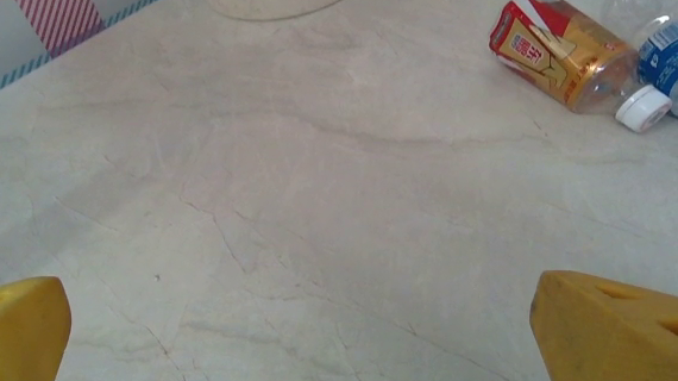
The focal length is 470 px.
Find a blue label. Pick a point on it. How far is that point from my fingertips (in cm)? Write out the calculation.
Where the fingertips would meet: at (299, 300), depth ≈ 9.3 cm
Blue label: at (658, 66), depth ≈ 32.5 cm
Ahead = object depth - fingertip depth = 32.5 - 9.3 = 23.2 cm
Right of the fingertips ≈ 25.6 cm
Down from the fingertips ≈ -7.6 cm
Straight-line distance = √(ahead² + right² + down²) = √(23.2² + 25.6² + (-7.6)²) = 35.4 cm
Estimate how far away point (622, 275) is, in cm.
26.5
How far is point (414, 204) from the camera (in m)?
0.33
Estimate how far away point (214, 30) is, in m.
0.56
